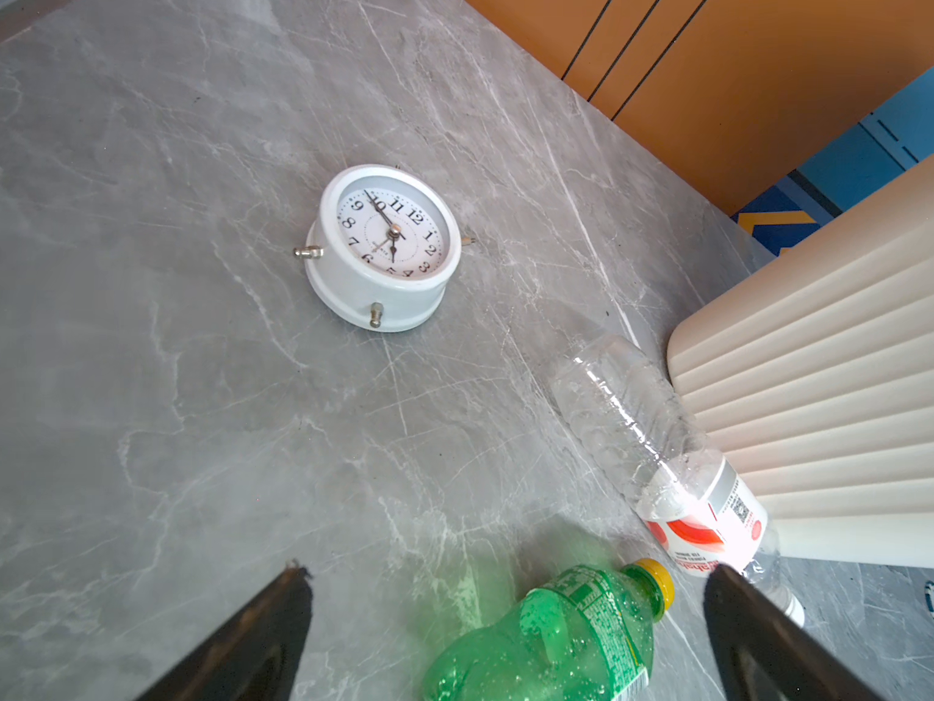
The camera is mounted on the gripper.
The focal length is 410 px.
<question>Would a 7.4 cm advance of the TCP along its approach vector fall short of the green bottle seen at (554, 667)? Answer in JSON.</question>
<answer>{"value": false}</answer>
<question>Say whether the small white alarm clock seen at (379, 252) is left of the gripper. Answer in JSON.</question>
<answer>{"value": true}</answer>
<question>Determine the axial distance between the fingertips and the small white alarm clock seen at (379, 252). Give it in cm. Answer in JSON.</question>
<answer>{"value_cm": 17.5}</answer>
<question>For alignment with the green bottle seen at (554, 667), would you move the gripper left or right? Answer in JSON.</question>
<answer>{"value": "right"}</answer>
